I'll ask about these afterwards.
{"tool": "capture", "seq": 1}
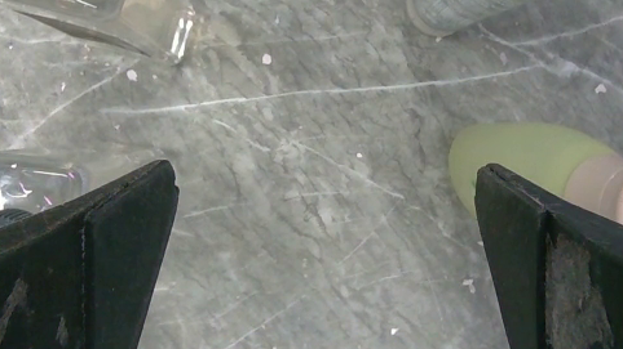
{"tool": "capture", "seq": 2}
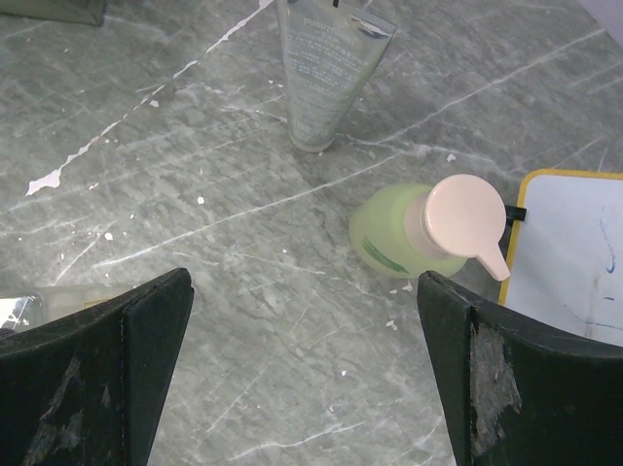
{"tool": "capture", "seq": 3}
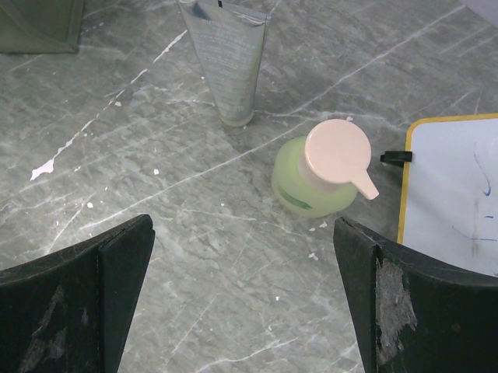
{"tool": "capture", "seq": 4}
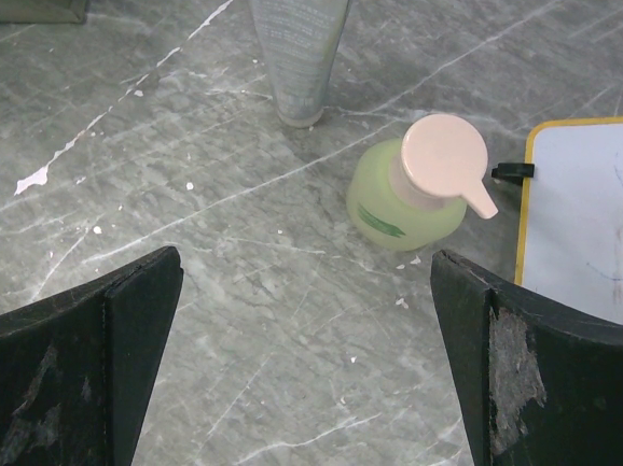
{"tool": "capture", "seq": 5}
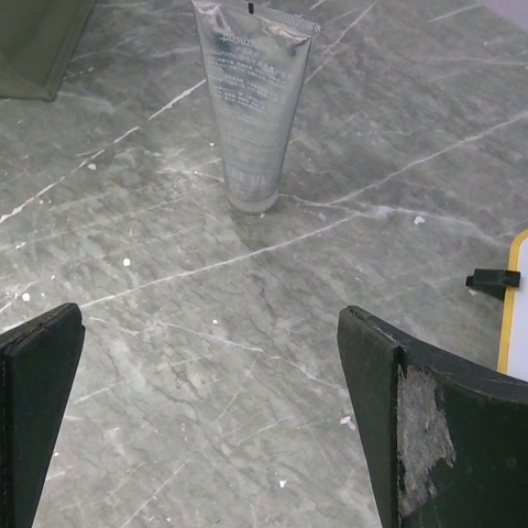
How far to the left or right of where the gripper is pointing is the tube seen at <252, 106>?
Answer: Should be 0.8 in to the right.
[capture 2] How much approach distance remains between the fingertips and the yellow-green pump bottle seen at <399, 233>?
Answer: Roughly 3.2 in ahead of the tips.
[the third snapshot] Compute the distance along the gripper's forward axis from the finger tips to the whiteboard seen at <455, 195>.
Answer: 4.9 in ahead.
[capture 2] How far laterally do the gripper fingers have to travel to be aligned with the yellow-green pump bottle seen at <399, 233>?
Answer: I'd say 2.3 in to the right.
